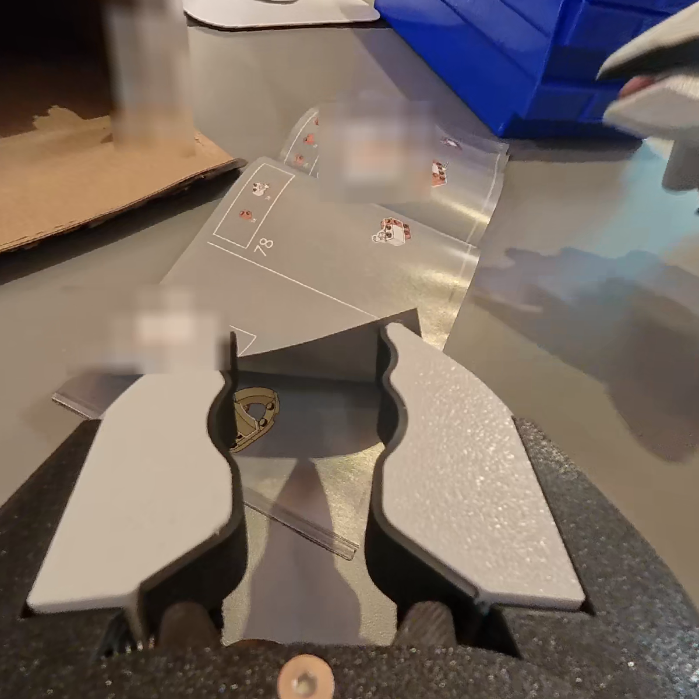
Give me the depth of pixel (261, 99). I need it in centimetres. No need to be exact. Digits only.
35
distance camera pixel (306, 60)
I need it in centimetres. No need to be exact. Digits only.
42
Can you tell how far pixel (434, 466) is from the camera, in centimetres? No need to be exact. Digits only.
8
